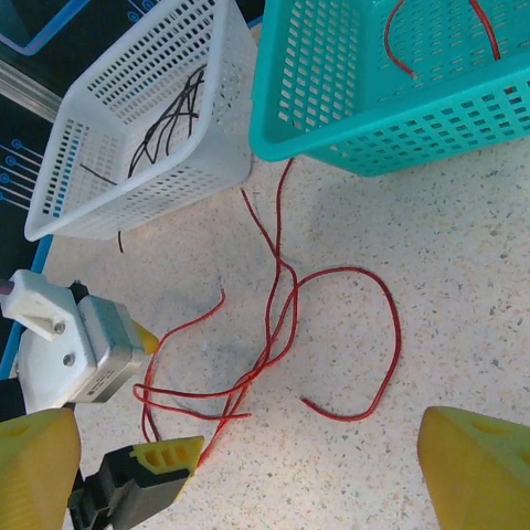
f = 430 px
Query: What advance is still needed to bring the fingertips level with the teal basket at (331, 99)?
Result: 31.9 cm
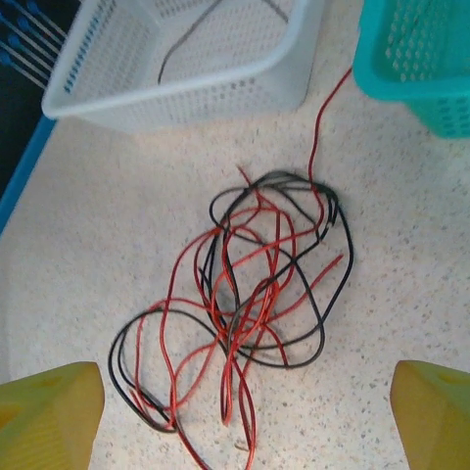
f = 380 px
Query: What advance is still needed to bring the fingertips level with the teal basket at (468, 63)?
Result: 28.5 cm
